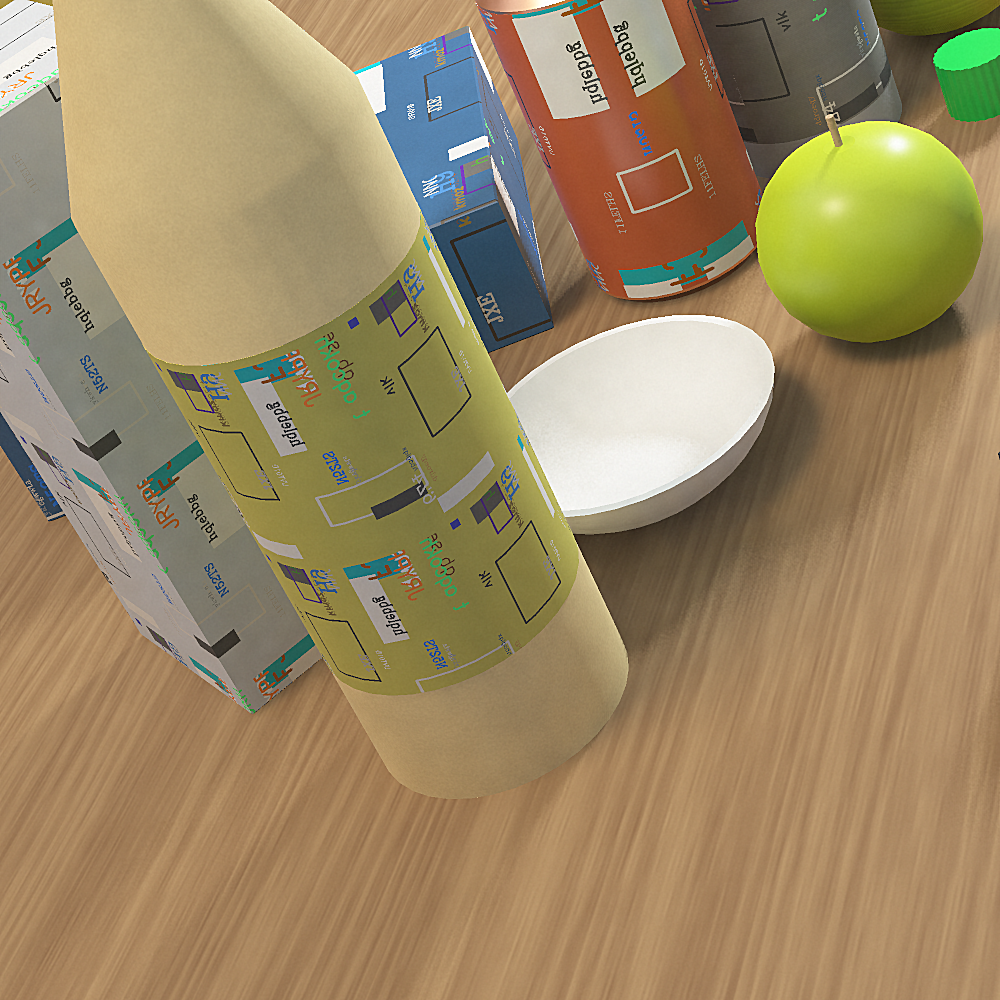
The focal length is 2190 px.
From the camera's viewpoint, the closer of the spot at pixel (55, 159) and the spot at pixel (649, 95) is the spot at pixel (55, 159).
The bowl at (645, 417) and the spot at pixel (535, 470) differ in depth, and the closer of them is the spot at pixel (535, 470).
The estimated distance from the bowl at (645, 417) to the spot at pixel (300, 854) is 0.187 meters.
